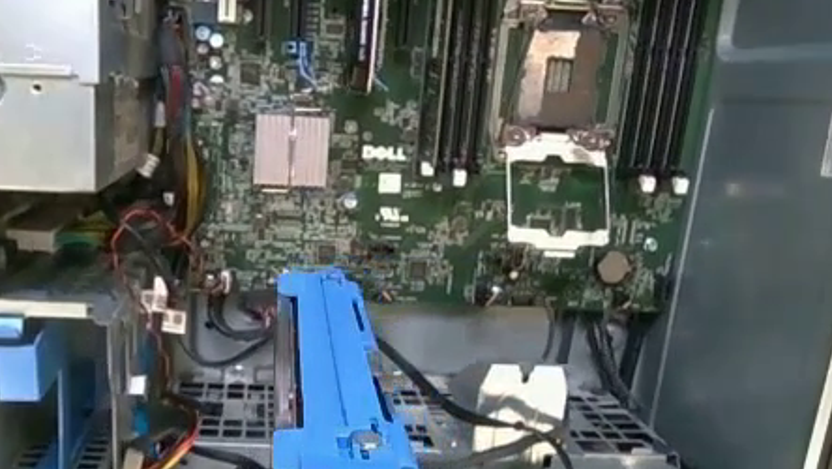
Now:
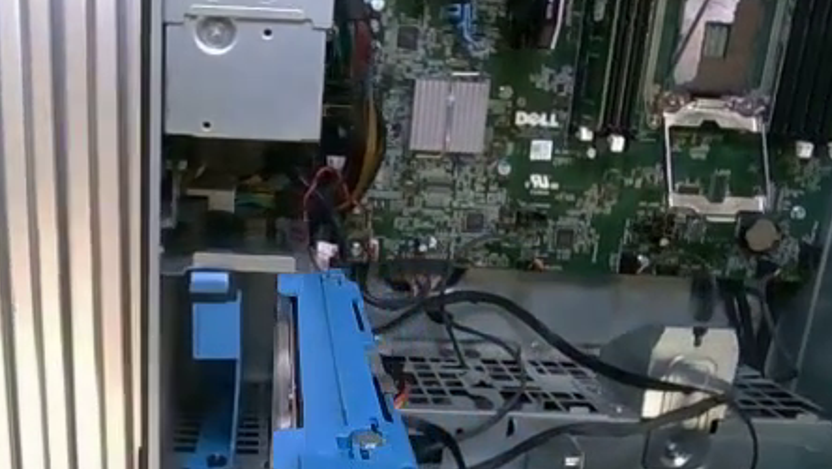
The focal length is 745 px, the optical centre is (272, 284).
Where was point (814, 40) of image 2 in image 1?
[657, 75]
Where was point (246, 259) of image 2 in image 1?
[40, 305]
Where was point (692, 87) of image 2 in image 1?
[537, 121]
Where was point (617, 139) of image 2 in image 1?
[459, 174]
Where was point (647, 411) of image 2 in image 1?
[478, 446]
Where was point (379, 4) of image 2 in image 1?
[218, 41]
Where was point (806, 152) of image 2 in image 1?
[649, 187]
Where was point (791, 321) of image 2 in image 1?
[652, 350]
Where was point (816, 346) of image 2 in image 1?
[670, 376]
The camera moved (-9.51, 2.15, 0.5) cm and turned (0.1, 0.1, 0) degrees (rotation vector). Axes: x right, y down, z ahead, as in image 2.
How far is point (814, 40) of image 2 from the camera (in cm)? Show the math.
In image 1: (657, 75)
Lens distortion: small
Without the rotation = (657, 75) rotated by (-0.1, -0.1, 0) degrees = (655, 77)
Disparity in x = 655 − 814 = -159 px
Pixels from centre = 655 − 272 = 383 px
Depth = (focal length × move right − pixels from centre × move ahead) / disparity = (745 × (-9.51) − 383 × 0.5) / (-159) = (-7084.95 − 191.5) / (-159) = -7276.45 / (-159) = 45.8 cm
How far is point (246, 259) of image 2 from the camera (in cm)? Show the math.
In image 1: (40, 305)
Lens distortion: small
Without the rotation = (40, 305) rotated by (-0.1, -0.1, 0) degrees = (39, 306)
Disparity in x = 39 − 246 = -207 px
Pixels from centre = 39 − 272 = -233 px
Depth = (focal length × move right − pixels from centre × move ahead) / disparity = (745 × (-9.51) − (-233) × 0.5) / (-207) = (-7084.95 − (-116.5)) / (-207) = -6968.45 / (-207) = 33.7 cm
